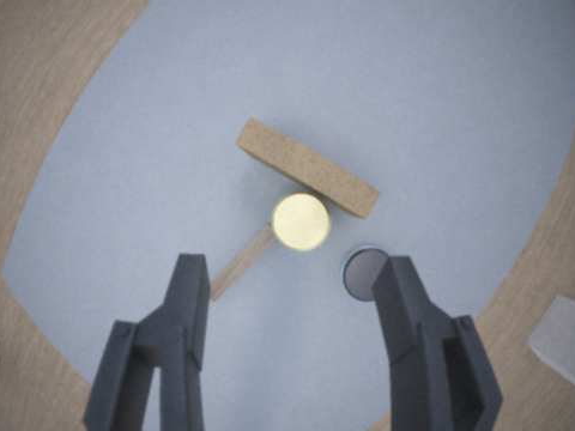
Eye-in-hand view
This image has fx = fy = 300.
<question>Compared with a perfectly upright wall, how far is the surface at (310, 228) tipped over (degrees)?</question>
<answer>90</answer>
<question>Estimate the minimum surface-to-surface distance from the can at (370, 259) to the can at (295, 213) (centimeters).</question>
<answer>5.7</answer>
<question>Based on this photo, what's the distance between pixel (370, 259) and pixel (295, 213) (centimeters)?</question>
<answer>15.1</answer>
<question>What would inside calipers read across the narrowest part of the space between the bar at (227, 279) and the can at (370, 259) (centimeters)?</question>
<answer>10.8</answer>
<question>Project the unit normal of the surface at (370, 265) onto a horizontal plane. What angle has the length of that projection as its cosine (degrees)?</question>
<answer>90</answer>
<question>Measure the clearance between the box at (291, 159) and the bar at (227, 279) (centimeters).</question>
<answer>7.5</answer>
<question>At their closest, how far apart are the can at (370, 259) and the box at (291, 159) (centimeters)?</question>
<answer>5.1</answer>
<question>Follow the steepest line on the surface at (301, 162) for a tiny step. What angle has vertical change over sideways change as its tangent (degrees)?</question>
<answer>0</answer>
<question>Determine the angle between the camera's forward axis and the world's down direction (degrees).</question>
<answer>4</answer>
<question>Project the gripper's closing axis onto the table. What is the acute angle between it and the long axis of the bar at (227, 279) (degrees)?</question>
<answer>48</answer>
